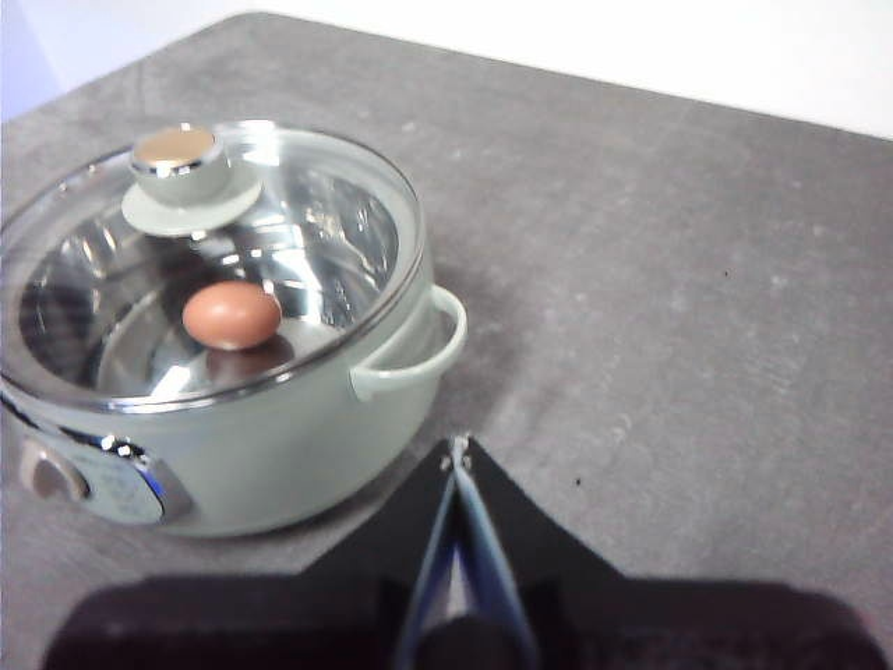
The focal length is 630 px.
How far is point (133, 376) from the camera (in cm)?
40.6
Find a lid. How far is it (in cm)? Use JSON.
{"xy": [296, 212], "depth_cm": 42.7}
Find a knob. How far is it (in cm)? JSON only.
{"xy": [48, 473], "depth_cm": 29.9}
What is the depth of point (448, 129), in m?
0.69
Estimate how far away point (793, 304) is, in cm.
48.6
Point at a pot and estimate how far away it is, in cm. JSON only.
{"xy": [172, 433], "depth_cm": 28.1}
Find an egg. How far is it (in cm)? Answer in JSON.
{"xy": [230, 314], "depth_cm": 38.7}
